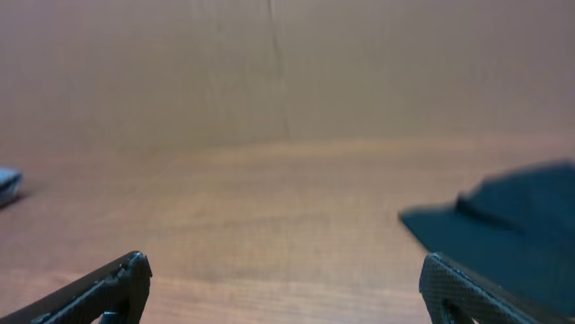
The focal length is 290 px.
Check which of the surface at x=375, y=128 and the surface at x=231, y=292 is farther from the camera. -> the surface at x=375, y=128
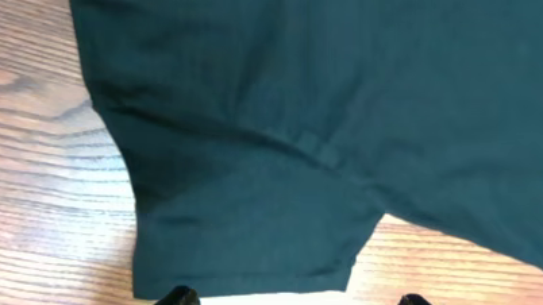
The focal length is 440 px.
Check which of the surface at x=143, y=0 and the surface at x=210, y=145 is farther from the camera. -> the surface at x=210, y=145
